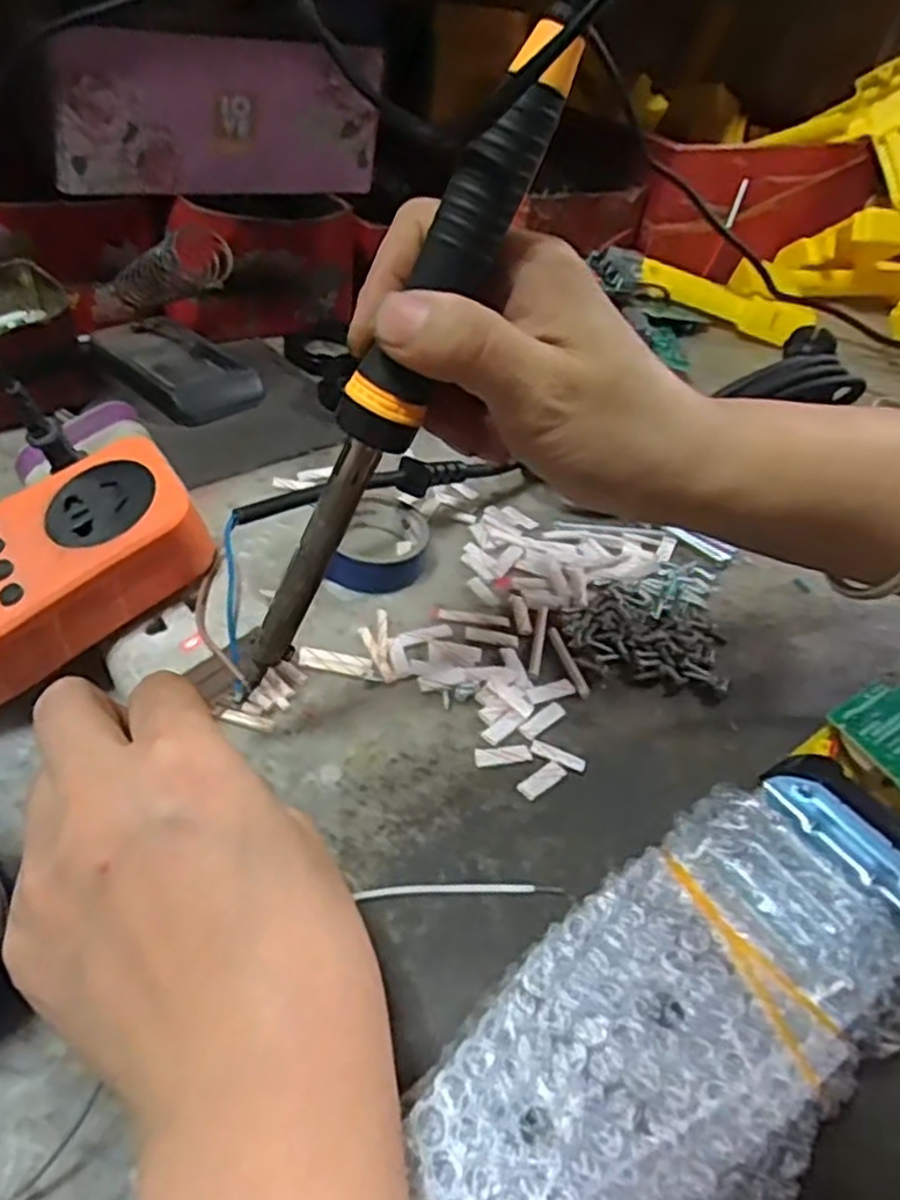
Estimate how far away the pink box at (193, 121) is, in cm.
49.6
